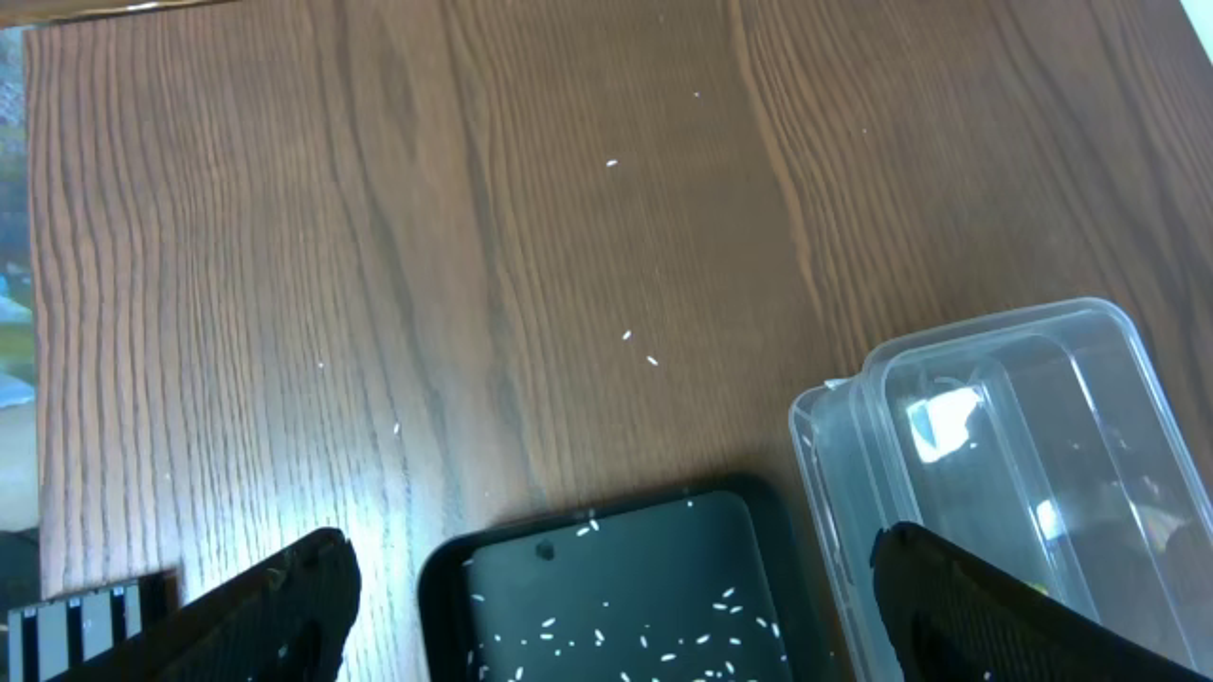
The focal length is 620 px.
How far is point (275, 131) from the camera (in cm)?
37.4
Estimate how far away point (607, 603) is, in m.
0.327
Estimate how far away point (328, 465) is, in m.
0.333
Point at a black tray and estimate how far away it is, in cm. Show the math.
Position in the image: (571, 595)
Edge pixels: (421, 621), (803, 573)
Span in pixels = sqrt((803 - 421)^2 + (621 - 573)^2) = 385 px
Actual span ≈ 20.5 cm
Depth = focal length * actual span / span in pixels = 620 * 20.5 / 385 = 33.0 cm
